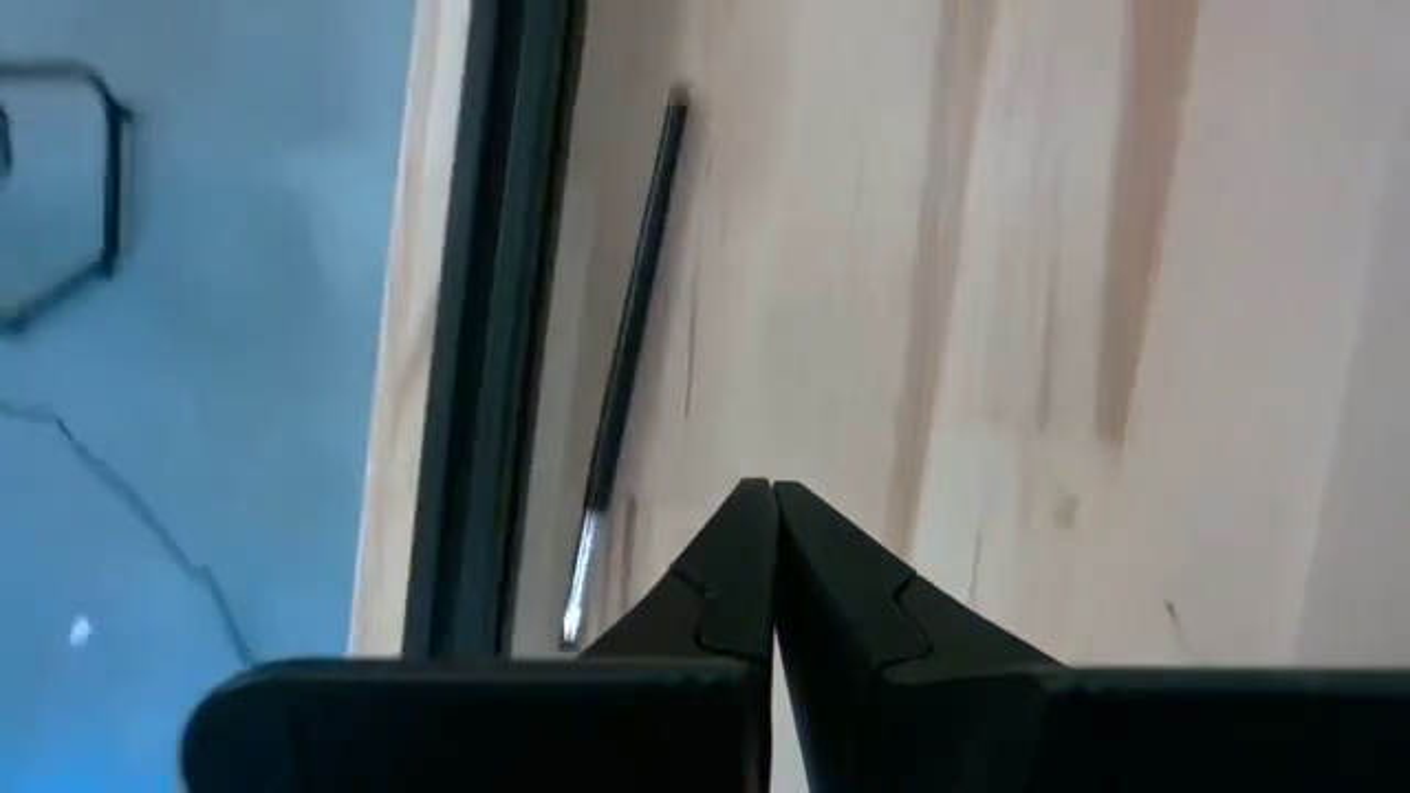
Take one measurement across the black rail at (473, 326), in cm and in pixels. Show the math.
Real span ≈ 2.3 cm
Opposite edges: (437, 322), (540, 334)
Apparent span = √((540 − 437)² + (334 − 322)²) = 104 px
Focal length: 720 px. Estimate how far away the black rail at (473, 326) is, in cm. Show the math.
Depth = focal length × real span / apparent span = 720 × 2.3 / 104 = 15.9 cm
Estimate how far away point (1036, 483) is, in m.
0.160
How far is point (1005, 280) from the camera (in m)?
0.159
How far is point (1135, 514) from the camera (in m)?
0.157
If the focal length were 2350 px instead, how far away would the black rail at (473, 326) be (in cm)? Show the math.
Depth = focal length × real span / apparent span = 2350 × 2.3 / 104 = 52.0 cm
